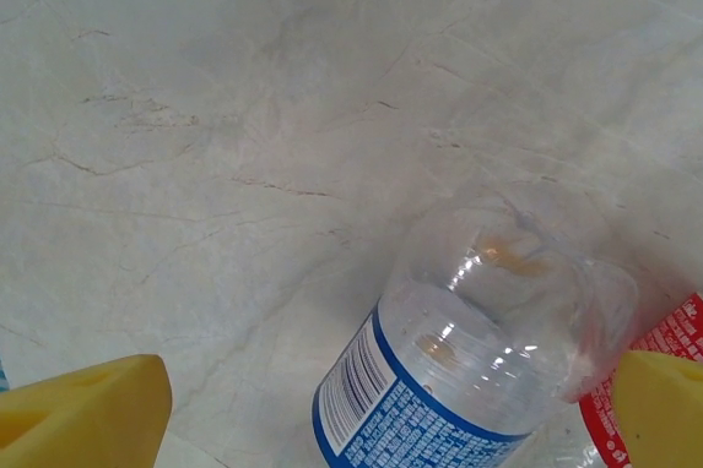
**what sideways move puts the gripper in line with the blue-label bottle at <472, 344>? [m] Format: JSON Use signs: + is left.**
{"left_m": -0.021}

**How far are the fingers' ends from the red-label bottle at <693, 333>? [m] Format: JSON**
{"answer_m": 0.082}

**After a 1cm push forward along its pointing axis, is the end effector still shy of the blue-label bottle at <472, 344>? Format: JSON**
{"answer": true}

